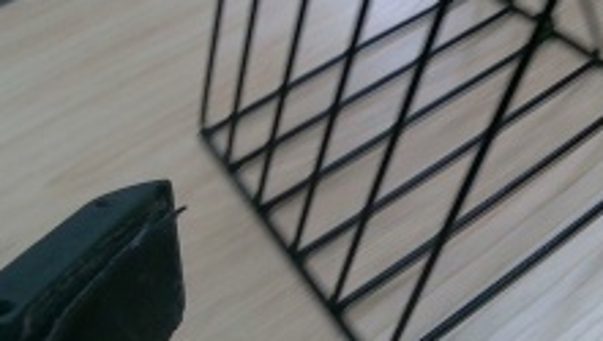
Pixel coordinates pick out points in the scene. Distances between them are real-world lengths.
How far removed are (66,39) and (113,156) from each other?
0.117m

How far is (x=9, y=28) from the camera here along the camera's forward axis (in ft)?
1.352

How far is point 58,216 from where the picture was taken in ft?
0.983

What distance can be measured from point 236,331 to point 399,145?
0.374 ft

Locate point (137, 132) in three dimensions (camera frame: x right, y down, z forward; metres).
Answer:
(-0.084, -0.020, 0.326)

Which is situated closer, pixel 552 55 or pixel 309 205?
pixel 309 205

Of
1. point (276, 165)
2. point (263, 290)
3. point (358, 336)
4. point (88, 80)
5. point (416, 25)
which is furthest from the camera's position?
point (88, 80)

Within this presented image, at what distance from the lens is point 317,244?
257mm

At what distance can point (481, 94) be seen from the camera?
0.295 m

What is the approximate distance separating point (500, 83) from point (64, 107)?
240mm

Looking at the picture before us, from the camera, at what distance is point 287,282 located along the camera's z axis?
0.251 m

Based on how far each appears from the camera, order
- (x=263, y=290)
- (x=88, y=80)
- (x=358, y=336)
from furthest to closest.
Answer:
(x=88, y=80)
(x=263, y=290)
(x=358, y=336)

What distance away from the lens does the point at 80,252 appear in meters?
0.073

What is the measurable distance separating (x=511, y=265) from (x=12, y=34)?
34.4cm

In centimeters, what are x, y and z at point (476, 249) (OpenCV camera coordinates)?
(7.4, 3.3, 24.2)

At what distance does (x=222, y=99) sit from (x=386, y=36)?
9.8 cm

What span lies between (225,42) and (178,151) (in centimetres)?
8.6

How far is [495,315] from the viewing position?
222mm

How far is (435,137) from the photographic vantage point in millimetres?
283

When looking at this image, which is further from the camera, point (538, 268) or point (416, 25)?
point (416, 25)

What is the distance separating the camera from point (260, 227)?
0.892 ft

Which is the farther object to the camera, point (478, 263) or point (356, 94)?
point (356, 94)

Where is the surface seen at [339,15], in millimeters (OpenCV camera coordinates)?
(24, -94, 357)
